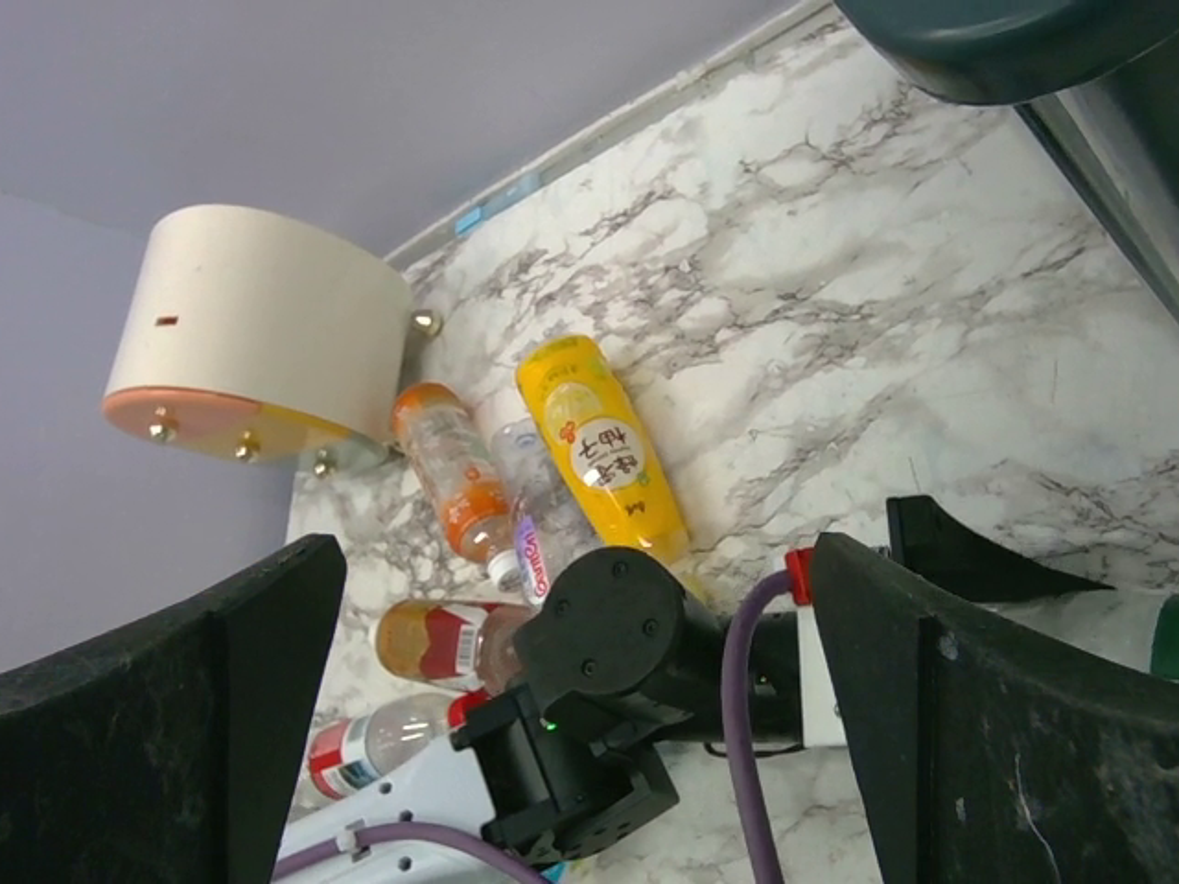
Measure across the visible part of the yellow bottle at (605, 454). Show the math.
Physical span ≈ 6.1 cm
Edges: (564, 476), (646, 434)
Apparent span = √((646 − 564)² + (476 − 434)²) = 92 px
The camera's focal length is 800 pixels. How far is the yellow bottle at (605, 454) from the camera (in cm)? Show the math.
Depth = focal length × physical span / apparent span = 800 × 6.1 / 92 = 53.0 cm
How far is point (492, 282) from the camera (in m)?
0.762
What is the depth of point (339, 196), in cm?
83.2
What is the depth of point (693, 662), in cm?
29.4
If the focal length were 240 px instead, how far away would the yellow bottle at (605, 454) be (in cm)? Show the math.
Depth = focal length × physical span / apparent span = 240 × 6.1 / 92 = 15.9 cm
